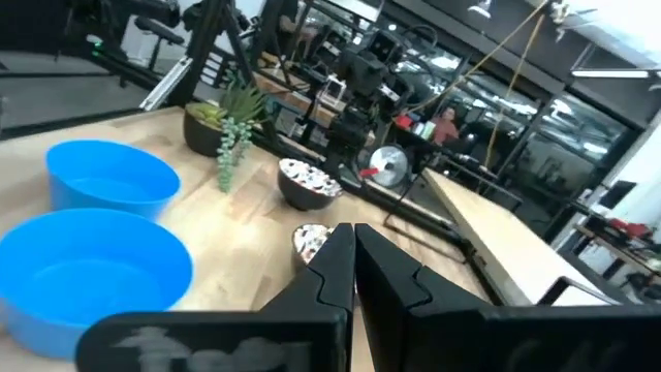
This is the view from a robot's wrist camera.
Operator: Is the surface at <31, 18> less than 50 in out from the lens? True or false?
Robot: False.
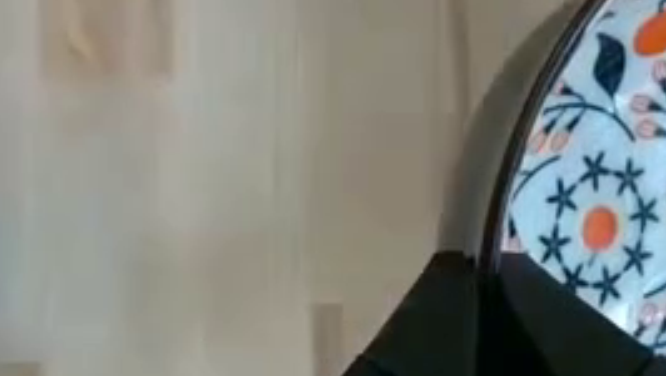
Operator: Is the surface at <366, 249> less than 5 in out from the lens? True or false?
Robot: False.
